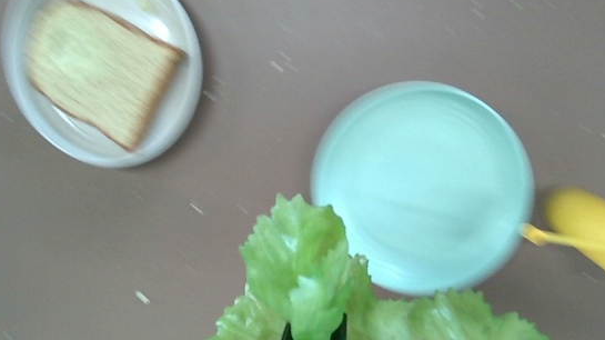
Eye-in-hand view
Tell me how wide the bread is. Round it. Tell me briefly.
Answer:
Approximately 15 cm.
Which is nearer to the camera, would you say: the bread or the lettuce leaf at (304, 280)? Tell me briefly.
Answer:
Pretty sure it's the lettuce leaf.
